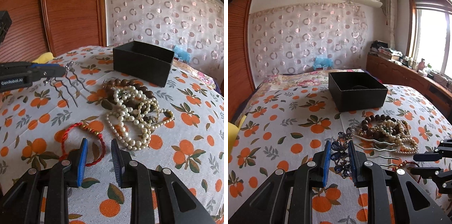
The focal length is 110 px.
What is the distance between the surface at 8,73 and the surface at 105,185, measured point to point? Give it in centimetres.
16.2
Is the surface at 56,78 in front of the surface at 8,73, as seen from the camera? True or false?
false
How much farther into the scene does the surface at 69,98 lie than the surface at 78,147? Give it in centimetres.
6.0
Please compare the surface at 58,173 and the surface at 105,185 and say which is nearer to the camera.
surface at 58,173
